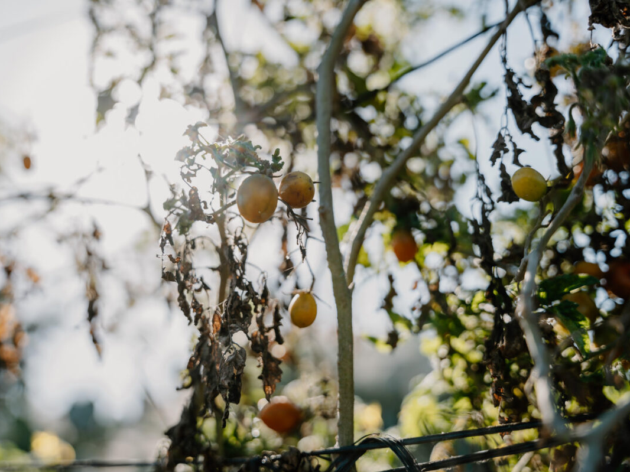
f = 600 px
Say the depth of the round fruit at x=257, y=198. The photo places the round fruit at x=257, y=198 at a depth of 37.2 centimeters.
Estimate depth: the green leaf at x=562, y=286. The distance between the lens and the green leaf at x=562, y=286 is 42.2 centimeters.
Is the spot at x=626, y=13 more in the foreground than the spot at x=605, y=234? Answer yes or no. Yes.
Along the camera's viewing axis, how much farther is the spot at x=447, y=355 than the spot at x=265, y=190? Seen from the camera, the spot at x=447, y=355 lies further off than the spot at x=265, y=190 by about 17.7 centimeters.
